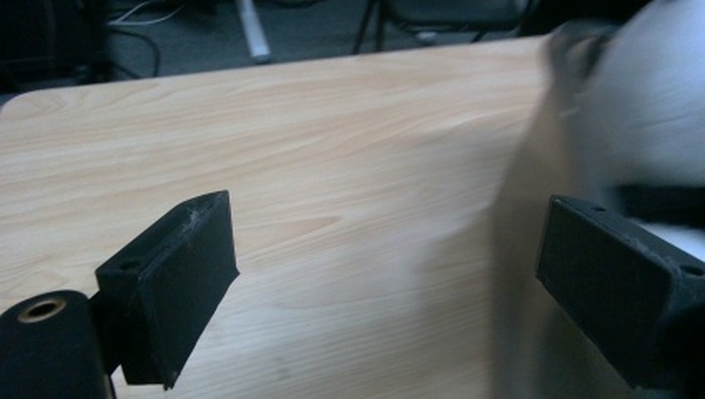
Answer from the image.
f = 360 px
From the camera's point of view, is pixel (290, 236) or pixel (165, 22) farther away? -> Pixel (165, 22)
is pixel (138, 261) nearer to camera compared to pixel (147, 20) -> Yes
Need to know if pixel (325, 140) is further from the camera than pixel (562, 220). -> Yes
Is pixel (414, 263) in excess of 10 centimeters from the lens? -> Yes
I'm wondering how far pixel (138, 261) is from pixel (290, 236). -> 18.2 centimeters
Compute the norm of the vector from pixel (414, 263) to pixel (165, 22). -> 171.1 centimeters
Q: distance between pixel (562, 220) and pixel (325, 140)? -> 23.4 centimeters
